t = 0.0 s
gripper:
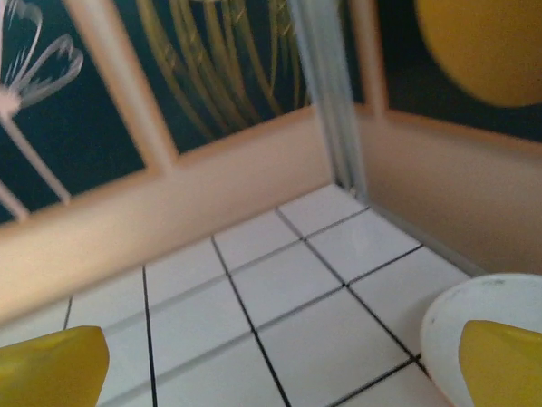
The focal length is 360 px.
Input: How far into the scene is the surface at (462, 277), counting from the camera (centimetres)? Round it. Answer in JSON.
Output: {"result_cm": 32}
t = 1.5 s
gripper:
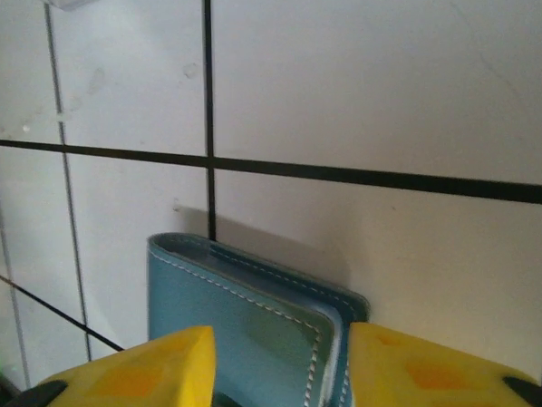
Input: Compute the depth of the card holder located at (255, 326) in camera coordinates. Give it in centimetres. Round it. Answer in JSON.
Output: {"result_cm": 10}
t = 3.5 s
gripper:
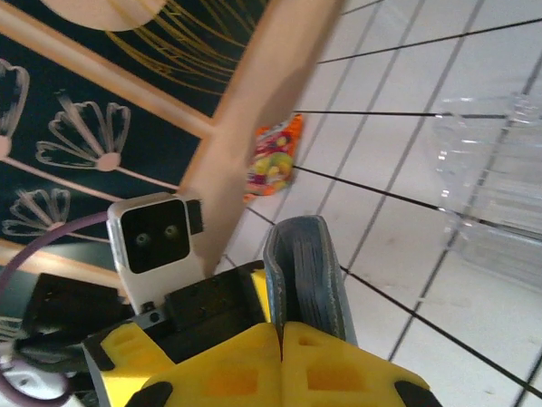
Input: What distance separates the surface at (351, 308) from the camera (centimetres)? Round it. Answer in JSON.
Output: {"result_cm": 38}
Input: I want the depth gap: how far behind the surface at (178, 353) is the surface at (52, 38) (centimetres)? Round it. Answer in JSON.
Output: {"result_cm": 36}
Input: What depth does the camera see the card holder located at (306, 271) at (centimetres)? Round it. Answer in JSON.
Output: {"result_cm": 11}
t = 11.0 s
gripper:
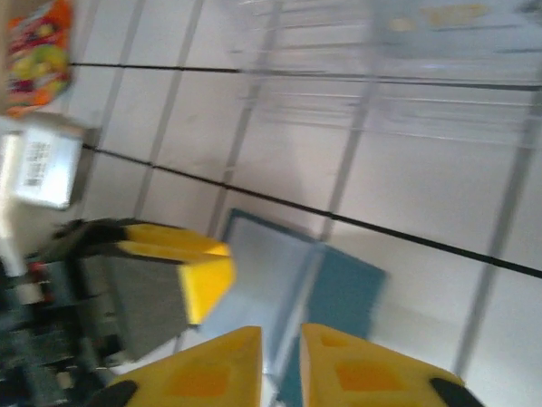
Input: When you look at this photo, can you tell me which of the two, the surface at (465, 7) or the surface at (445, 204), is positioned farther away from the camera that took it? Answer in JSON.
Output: {"result": "surface at (445, 204)"}
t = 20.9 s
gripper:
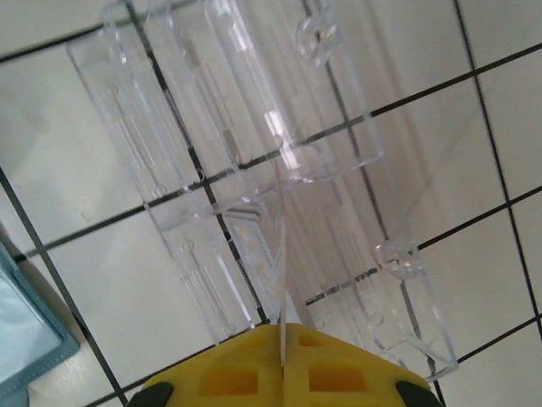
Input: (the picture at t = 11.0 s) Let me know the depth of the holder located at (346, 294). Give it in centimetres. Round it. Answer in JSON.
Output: {"result_cm": 23}
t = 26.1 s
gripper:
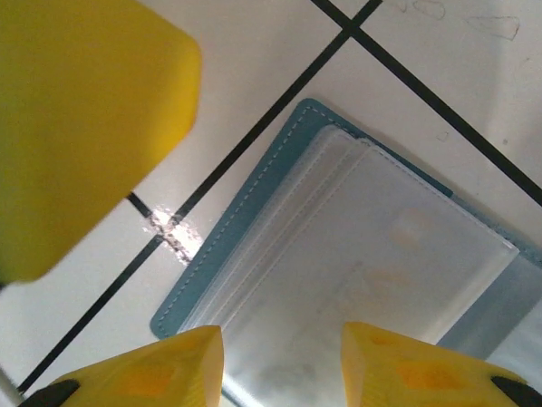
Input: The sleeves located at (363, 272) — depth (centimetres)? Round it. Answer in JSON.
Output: {"result_cm": 11}
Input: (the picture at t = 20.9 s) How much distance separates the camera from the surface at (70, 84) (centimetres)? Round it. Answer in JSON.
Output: {"result_cm": 20}
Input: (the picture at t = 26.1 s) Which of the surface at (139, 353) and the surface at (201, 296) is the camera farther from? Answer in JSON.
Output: {"result": "surface at (201, 296)"}
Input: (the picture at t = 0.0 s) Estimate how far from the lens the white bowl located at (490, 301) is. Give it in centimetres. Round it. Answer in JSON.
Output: {"result_cm": 24}
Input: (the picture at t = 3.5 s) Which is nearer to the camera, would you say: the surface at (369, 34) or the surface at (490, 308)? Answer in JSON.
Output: {"result": "surface at (490, 308)"}
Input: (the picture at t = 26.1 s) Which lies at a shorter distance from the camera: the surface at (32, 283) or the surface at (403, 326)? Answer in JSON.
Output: {"result": "surface at (403, 326)"}
